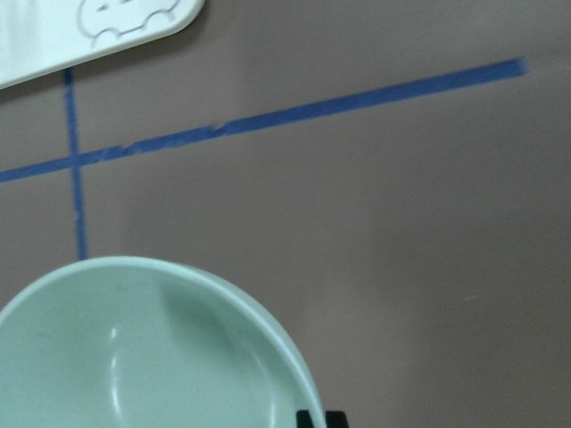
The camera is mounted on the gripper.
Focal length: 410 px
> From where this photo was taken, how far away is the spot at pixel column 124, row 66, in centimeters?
I'd estimate 32.0 centimeters.
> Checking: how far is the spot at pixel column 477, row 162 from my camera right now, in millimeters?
Roughly 231 millimeters from the viewpoint.
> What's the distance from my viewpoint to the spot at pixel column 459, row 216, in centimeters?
About 23.3 centimeters.
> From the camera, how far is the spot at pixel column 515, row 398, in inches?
Roughly 8.7 inches from the viewpoint.
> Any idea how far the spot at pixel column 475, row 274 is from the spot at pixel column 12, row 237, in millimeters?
Roughly 363 millimeters.
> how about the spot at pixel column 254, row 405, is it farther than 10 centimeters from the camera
Yes
